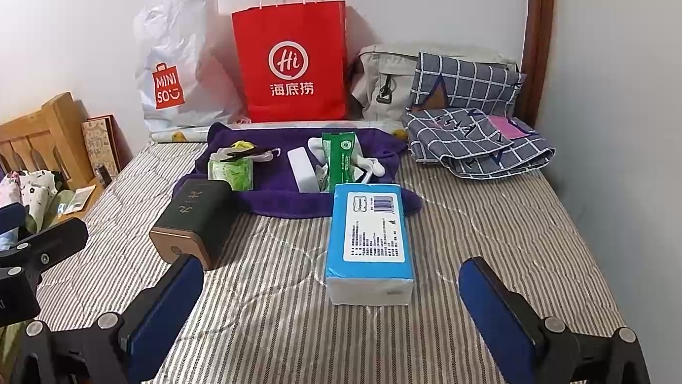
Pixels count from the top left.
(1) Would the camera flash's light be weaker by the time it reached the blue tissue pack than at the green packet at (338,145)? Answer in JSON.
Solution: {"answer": "no"}
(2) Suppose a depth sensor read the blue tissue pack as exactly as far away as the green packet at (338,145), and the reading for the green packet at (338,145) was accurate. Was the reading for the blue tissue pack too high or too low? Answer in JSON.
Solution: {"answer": "too high"}
